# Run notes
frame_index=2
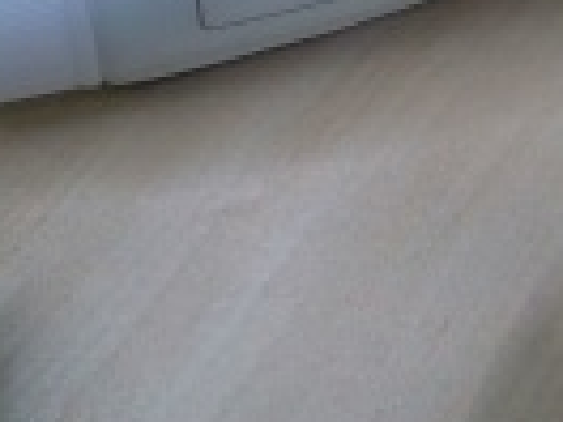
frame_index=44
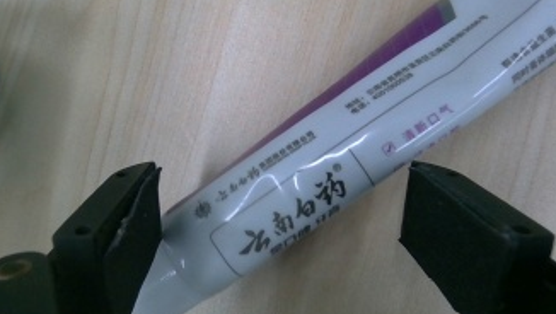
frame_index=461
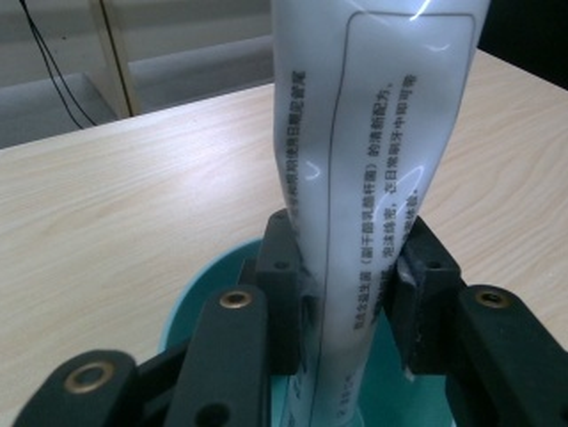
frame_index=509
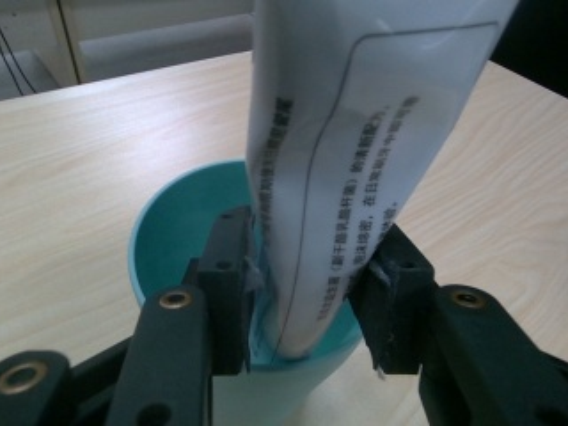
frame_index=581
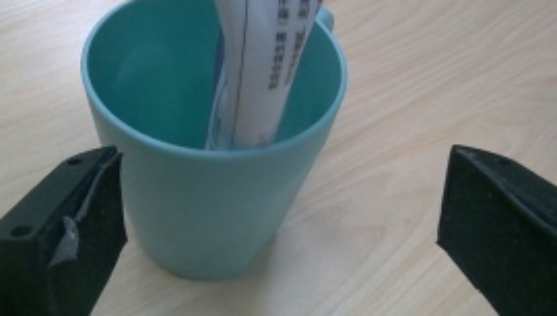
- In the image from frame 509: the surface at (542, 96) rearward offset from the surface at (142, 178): 19.5 centimeters
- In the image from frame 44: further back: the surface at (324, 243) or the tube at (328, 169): The surface at (324, 243)
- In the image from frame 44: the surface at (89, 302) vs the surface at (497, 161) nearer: The surface at (89, 302)
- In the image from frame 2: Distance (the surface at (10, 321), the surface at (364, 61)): 6.1 centimeters
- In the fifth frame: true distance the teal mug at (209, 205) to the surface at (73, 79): 17.2 centimeters
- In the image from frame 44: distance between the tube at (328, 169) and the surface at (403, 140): 2.1 centimeters
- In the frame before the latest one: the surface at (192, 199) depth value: 15.9 centimeters
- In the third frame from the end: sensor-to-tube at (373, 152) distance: 7.2 centimeters
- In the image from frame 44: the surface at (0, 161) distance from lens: 13.4 centimeters
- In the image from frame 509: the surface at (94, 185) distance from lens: 27.0 centimeters
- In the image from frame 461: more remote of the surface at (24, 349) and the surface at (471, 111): The surface at (471, 111)
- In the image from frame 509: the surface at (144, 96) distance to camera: 35.5 centimeters
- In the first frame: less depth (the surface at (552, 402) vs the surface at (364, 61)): The surface at (552, 402)
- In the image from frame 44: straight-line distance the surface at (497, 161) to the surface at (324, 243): 6.3 centimeters
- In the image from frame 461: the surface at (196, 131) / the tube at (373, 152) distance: 30.6 centimeters
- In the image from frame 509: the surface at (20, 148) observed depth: 28.4 centimeters
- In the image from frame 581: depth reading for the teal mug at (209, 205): 14.4 centimeters
